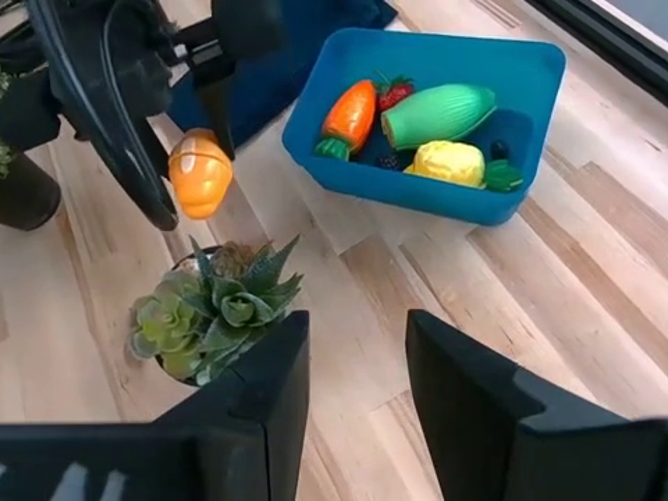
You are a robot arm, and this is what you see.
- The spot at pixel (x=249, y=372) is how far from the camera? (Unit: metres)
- 0.072 m
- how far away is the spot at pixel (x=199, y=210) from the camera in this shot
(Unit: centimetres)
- 33.5 cm
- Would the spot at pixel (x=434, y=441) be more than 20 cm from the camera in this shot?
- no
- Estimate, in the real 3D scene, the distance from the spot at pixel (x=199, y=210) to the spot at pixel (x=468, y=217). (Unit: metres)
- 0.203 m
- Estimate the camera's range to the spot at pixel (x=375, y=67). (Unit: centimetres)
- 39.7 cm
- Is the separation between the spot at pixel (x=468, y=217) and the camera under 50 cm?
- yes
